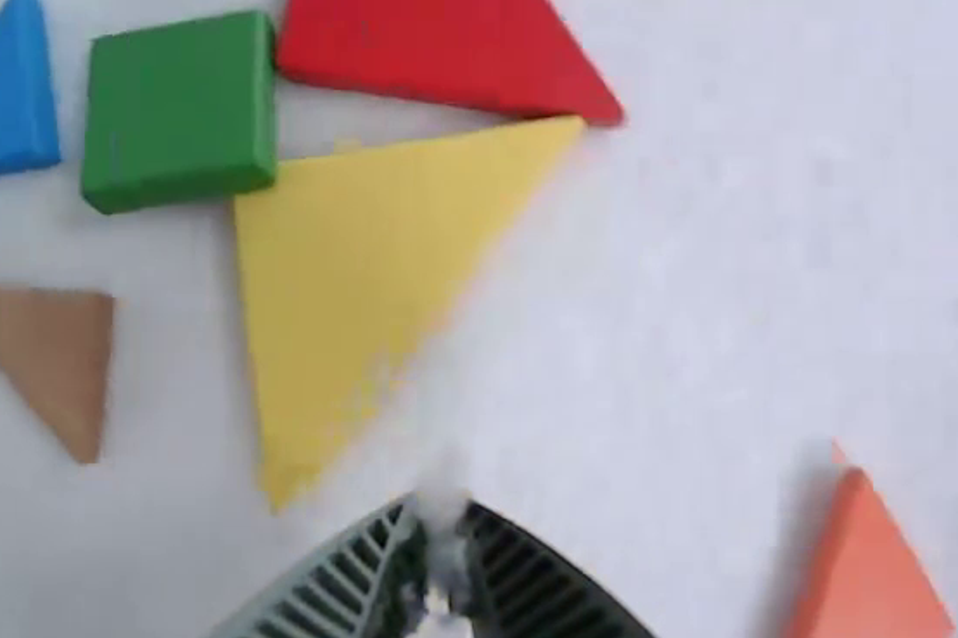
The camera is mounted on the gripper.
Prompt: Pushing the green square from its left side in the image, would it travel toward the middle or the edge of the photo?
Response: The middle

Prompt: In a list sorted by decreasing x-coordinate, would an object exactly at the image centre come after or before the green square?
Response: Before

